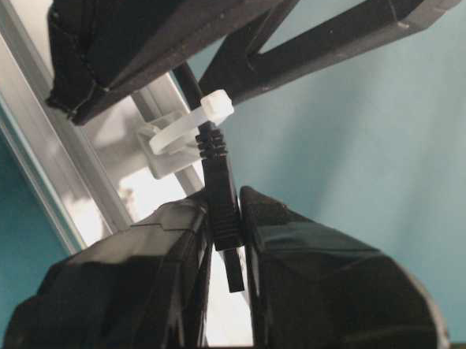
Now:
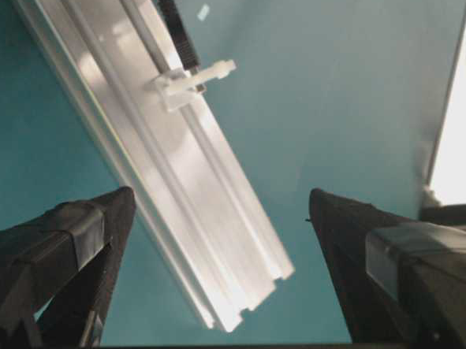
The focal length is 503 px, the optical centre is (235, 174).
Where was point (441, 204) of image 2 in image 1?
out of view
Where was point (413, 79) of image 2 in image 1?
out of view
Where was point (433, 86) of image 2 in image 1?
out of view
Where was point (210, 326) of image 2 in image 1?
out of view
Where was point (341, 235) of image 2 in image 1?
on the gripper
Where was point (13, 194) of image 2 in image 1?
out of view
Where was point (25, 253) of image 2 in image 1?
on the gripper
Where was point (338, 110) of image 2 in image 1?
out of view
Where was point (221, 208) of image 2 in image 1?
out of view
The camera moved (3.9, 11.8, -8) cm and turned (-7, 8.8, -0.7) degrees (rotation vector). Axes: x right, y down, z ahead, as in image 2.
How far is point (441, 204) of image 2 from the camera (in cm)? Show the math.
In image 1: out of view, so can't triangulate
Estimated depth ≈ 43.4 cm
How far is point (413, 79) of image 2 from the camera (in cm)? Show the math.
In image 1: out of view, so can't triangulate
Estimated depth ≈ 45.3 cm
